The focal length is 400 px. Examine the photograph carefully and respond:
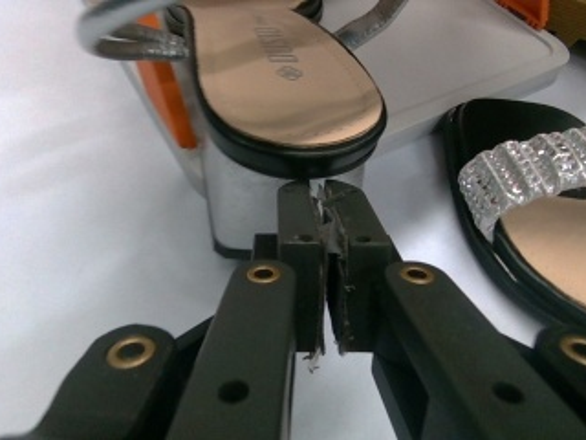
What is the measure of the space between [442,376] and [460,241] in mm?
122

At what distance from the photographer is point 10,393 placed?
114 millimetres

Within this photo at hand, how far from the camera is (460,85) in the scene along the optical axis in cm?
20.7

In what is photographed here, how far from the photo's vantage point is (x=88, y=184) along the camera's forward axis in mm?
157

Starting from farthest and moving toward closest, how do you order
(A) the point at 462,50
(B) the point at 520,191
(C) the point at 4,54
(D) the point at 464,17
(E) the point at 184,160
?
(D) the point at 464,17, (A) the point at 462,50, (C) the point at 4,54, (E) the point at 184,160, (B) the point at 520,191

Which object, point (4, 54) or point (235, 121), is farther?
point (4, 54)

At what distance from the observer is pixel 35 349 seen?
12.1 centimetres

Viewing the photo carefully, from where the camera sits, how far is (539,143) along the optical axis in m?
0.147

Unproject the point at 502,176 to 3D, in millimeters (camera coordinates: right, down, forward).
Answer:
(76, -16, 145)

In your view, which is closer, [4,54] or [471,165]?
[471,165]

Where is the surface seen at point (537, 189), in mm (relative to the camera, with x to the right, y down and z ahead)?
(84, -10, 136)

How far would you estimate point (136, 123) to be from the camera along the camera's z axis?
17.9cm

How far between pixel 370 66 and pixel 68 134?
150 millimetres

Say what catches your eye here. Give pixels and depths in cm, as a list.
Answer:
- sandal (284, 83): 11.2 cm

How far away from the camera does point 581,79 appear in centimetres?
24.3

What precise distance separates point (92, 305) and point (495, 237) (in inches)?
5.77

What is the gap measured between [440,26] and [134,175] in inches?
7.77

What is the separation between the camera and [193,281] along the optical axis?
0.140m
